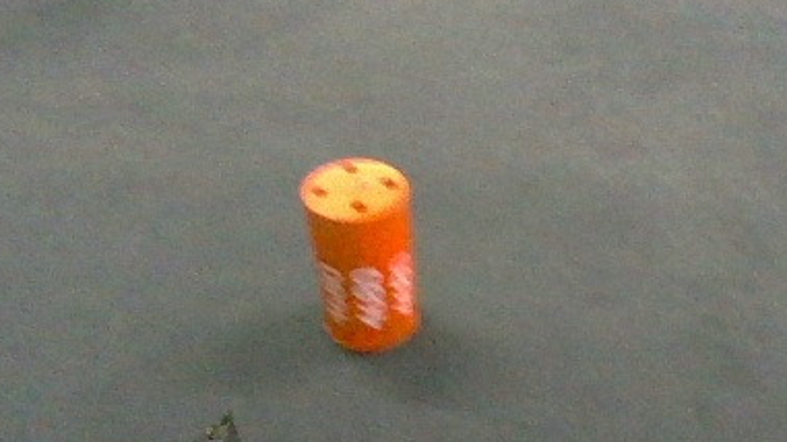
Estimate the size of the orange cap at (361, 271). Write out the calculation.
True span ≈ 9.0 cm
Opposite edges: (354, 159), (366, 350)
Apparent span = sqrt((366 - 354)^2 + (350 - 159)^2) = 191 px
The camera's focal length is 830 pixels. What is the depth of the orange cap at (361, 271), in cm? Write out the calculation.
Depth = focal length * true span / apparent span = 830 * 9.0 / 191 = 39.1 cm
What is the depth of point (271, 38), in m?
0.69
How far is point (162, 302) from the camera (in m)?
0.42
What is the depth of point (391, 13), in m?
0.74
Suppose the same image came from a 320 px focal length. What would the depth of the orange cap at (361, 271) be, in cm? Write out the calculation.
Depth = focal length * true span / apparent span = 320 * 9.0 / 191 = 15.1 cm
